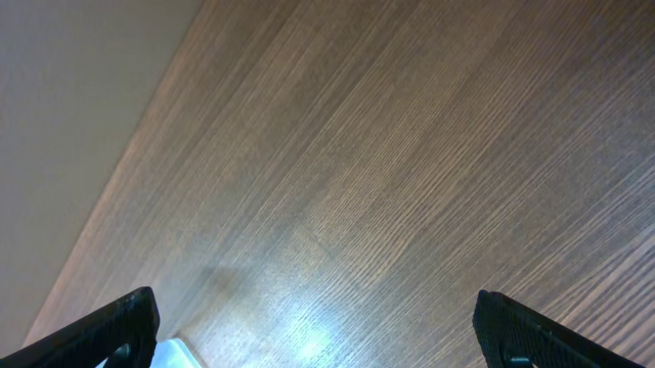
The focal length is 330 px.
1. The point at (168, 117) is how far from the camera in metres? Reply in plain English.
The depth is 0.442 metres.
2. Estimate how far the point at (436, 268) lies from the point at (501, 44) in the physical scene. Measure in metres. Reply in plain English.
That's roughly 0.200 metres.
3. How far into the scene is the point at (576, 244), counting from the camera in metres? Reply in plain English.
The camera is 0.250 metres from the point at (576, 244).
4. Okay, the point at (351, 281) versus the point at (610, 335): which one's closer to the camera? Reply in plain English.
The point at (610, 335) is nearer the lens.
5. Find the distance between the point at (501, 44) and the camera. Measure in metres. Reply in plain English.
Depth: 0.280 metres.
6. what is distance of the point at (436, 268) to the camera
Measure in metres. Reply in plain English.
Depth: 0.290 metres.
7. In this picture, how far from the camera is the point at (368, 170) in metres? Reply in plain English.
The point at (368, 170) sits about 0.321 metres away.
